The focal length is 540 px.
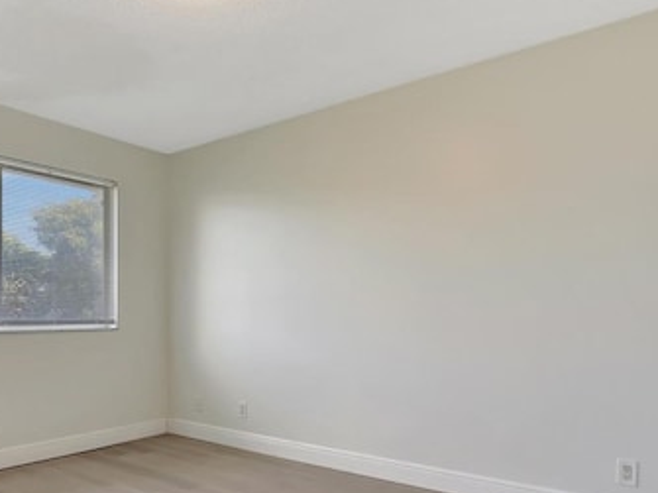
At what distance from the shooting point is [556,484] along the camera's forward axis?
121 inches

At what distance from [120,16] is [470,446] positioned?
3.05 meters

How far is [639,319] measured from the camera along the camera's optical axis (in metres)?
3.01

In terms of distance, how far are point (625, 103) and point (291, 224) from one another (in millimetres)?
2071

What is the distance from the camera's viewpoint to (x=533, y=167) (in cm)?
334

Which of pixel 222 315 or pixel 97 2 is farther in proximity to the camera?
pixel 222 315

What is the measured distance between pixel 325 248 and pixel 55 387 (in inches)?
89.1

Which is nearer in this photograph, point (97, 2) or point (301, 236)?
point (97, 2)

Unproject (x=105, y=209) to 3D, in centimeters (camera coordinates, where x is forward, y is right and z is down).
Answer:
(436, -190, -32)

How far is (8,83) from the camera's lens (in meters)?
3.25

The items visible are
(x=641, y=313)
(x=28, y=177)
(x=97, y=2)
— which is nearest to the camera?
(x=97, y=2)

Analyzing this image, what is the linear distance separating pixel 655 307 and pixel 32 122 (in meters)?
3.99

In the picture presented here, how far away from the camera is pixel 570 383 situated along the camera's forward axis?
3121mm

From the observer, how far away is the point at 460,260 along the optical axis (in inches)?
137

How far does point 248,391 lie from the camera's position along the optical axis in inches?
166

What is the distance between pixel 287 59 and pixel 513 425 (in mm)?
2454

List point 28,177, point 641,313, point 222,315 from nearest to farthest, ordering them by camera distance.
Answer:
point 641,313, point 28,177, point 222,315

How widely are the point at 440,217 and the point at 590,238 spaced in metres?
0.79

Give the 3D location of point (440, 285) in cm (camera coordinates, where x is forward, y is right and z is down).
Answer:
(353, 65, 26)

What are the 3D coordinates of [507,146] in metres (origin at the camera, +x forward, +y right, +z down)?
(3.43, 0.96, -0.54)

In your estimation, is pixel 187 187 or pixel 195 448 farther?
pixel 187 187

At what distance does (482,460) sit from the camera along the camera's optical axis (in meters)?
3.28

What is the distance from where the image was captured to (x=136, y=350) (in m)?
4.41
